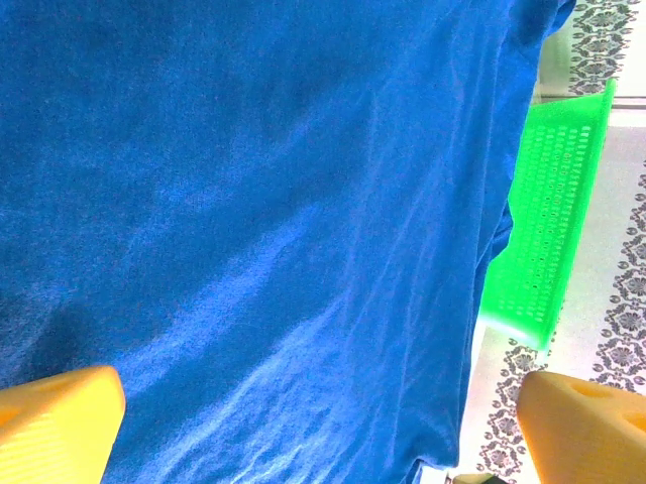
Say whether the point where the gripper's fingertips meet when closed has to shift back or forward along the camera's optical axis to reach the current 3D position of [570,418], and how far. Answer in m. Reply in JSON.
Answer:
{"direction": "back", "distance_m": 0.017}

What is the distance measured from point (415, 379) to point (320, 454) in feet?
0.463

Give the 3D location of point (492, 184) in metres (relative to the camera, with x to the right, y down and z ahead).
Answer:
(0.177, -0.062, 0.399)

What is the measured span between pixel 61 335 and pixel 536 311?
0.531 metres

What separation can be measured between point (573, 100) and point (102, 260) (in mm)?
569

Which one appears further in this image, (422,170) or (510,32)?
(510,32)

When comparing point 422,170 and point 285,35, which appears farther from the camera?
point 422,170

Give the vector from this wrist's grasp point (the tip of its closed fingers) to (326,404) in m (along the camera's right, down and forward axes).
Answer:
(0.005, 0.054, 0.125)

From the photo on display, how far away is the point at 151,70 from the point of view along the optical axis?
0.097m

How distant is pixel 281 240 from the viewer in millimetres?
153

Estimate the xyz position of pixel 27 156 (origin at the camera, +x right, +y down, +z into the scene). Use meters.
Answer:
(-0.059, -0.018, 0.080)

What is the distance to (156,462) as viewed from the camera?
0.127 meters

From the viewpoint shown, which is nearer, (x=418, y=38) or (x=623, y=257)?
(x=418, y=38)

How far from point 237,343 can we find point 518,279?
0.472m

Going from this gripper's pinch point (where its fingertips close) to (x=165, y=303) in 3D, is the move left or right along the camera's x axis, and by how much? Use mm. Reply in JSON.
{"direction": "left", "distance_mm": 45}

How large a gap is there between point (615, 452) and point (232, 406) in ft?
0.405

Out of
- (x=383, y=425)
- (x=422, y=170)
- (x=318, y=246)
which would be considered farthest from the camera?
(x=383, y=425)

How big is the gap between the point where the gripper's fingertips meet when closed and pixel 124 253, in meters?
0.060

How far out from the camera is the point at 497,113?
0.386 m

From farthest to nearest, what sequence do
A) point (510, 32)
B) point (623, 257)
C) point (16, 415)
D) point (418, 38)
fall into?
1. point (623, 257)
2. point (510, 32)
3. point (418, 38)
4. point (16, 415)

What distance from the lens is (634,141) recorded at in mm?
683

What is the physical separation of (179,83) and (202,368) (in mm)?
90

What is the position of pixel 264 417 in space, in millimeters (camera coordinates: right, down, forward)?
(-22, 76, 173)

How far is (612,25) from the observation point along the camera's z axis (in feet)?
1.745

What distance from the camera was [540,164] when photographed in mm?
498

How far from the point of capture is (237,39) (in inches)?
4.56

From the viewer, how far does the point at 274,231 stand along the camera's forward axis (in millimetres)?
149
